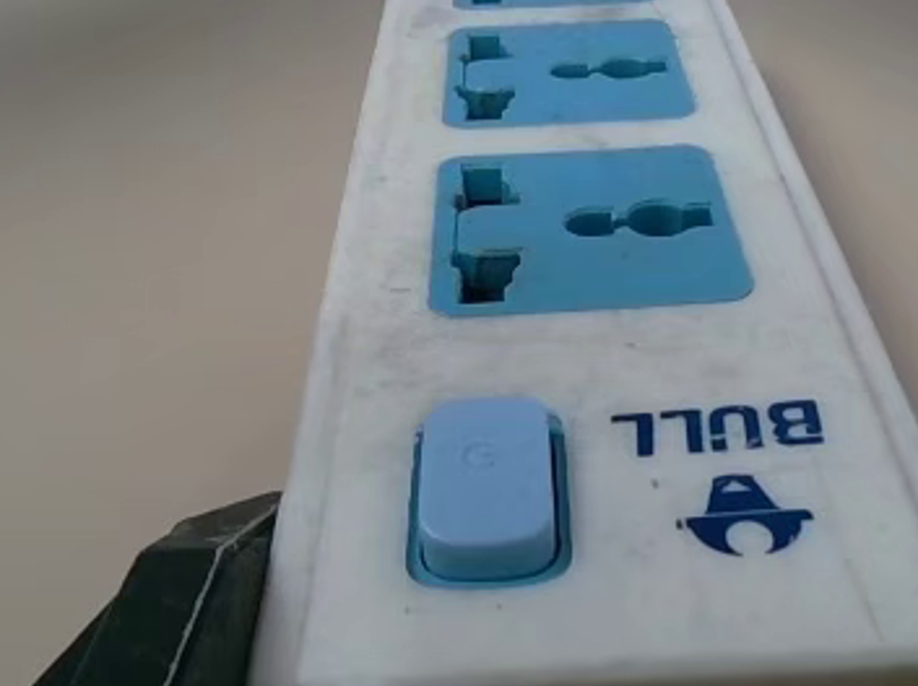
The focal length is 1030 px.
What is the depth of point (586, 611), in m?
0.075
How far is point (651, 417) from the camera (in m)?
0.090
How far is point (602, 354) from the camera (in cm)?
9.7
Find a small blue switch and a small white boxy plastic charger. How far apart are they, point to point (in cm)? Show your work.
Small blue switch: at (487, 492), depth ≈ 7.9 cm
Small white boxy plastic charger: at (630, 604), depth ≈ 7.5 cm
Gap across the image ≈ 1.3 cm
Depth gap = 7.9 - 7.5 = 0.4 cm
Distance = √(gap across the image² + depth gap²) = √(1.3² + 0.4²) = 1.4 cm
